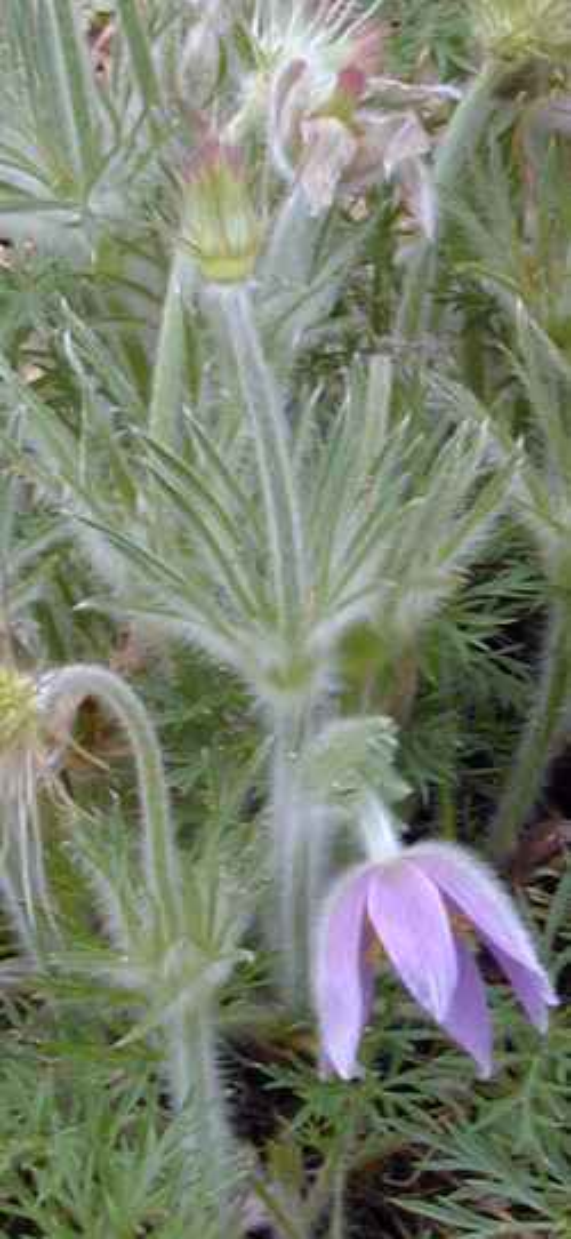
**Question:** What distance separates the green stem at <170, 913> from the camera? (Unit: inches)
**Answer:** 24.5 inches

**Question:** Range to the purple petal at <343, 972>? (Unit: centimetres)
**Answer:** 57.4 centimetres

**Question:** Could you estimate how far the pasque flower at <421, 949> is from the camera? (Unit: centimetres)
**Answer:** 56.6 centimetres

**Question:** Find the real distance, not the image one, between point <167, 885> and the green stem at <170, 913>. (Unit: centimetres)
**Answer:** 0.7 centimetres

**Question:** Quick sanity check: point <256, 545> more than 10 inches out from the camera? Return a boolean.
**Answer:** True

